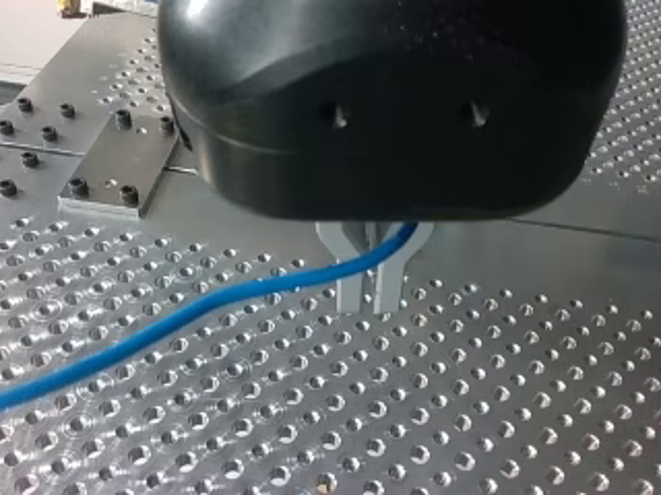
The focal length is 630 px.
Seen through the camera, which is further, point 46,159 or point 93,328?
point 46,159

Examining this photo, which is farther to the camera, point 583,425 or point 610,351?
point 610,351

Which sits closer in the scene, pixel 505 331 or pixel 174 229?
pixel 505 331

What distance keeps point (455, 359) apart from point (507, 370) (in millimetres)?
26

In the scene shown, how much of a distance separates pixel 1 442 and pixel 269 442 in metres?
0.113

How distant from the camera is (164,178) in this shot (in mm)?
404

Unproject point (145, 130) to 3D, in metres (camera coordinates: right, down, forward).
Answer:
(-0.127, -0.080, 0.432)

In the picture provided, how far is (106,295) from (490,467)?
8.16 inches

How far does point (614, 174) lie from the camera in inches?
18.13

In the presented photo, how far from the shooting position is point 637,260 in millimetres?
392

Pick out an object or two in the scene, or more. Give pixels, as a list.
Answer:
- blue cable [189,314]

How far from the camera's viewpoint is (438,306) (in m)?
0.347

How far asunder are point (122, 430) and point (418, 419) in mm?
133

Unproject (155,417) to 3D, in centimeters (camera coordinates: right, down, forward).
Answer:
(-7.8, 7.6, 27.8)

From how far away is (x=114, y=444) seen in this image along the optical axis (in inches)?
10.50

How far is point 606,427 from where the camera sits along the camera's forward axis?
11.79 inches

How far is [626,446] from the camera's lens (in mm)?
293

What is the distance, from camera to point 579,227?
41.1 centimetres
